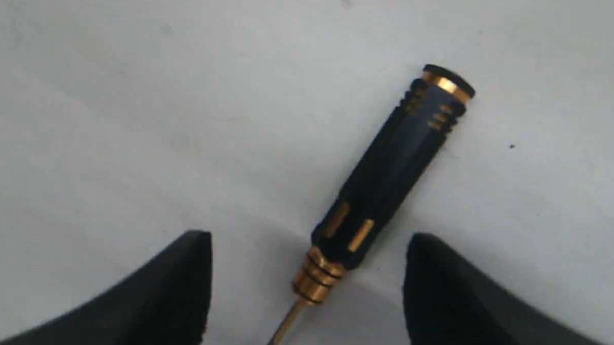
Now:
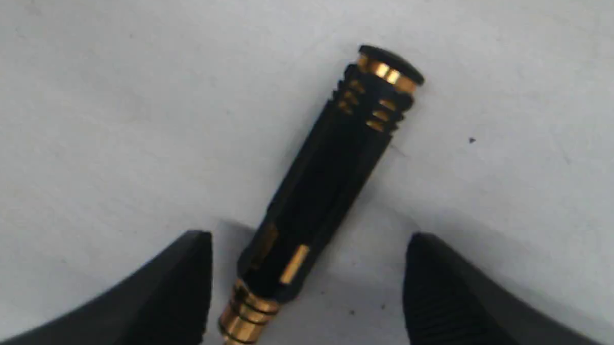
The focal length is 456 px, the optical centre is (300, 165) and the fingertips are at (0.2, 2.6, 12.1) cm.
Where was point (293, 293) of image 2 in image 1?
[357, 261]
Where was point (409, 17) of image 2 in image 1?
[463, 47]
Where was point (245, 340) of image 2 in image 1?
[314, 299]
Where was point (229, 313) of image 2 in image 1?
[302, 275]
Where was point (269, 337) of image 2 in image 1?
[335, 298]
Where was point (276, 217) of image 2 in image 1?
[349, 195]
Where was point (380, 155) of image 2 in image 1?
[437, 151]
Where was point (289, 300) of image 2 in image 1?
[353, 268]
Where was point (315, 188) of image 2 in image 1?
[382, 173]
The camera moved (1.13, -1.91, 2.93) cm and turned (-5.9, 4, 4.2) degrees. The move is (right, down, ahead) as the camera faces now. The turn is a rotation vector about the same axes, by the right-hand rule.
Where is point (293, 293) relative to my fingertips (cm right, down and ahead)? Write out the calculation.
In image 1: (357, 261)
Lens distortion: small
Without the rotation = (357, 261) rotated by (5.9, -4, -4.2) degrees = (329, 209)
Shift in y = 209 - 293 = -84 px
Pixels from centre = 209 - 165 = 44 px
Depth = (focal length × move down - pixels from centre × move ahead) / shift = (456 × (-1.91) - 44 × 2.93) / (-84) = (-870.96 - 128.92) / (-84) = -999.88 / (-84) = 11.9 cm
Right of the camera = (x - centre x) × depth / focal length = (293 - 300) × 11.9 / 456 = -0.2 cm
Down from the camera = (y - centre y) × depth / focal length = (293 - 165) × 11.9 / 456 = 3.3 cm
Offset = (right, down, depth) - fingertips = (-0.2, 3.3, 11.9) - (0.2, 2.6, 12.1) = (-0.4, 0.7, -0.2) cm
Between the fingers? yes
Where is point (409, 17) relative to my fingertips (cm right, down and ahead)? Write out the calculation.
In image 1: (463, 47)
Lens distortion: small
Without the rotation = (463, 47) rotated by (5.9, -4, -4.2) degrees = (422, -12)
Shift in y = -12 - 17 = -29 px
Pixels from centre = -12 - 165 = -177 px
Depth = (focal length × move down - pixels from centre × move ahead) / shift = (456 × (-1.91) - (-177) × 2.93) / (-29) = (-870.96 - (-518.61)) / (-29) = -352.35 / (-29) = 12.2 cm
Right of the camera = (x - centre x) × depth / focal length = (409 - 300) × 12.2 / 456 = 2.9 cm
Down from the camera = (y - centre y) × depth / focal length = (17 - 165) × 12.2 / 456 = -4.0 cm
Offset = (right, down, depth) - fingertips = (2.9, -4.0, 12.2) - (0.2, 2.6, 12.1) = (2.7, -6.6, 0.1) cm
Between the fingers? no
